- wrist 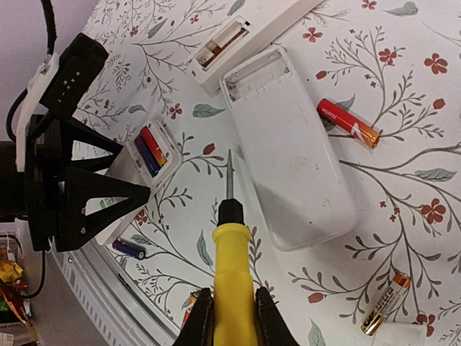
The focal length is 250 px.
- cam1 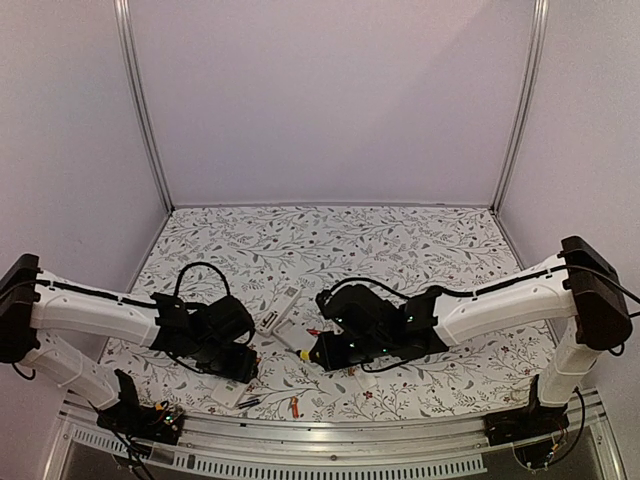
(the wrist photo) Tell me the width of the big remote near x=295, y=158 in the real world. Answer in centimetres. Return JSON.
{"value_cm": 5.3}
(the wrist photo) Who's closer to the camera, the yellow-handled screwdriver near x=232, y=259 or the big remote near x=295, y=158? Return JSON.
{"value": "yellow-handled screwdriver"}
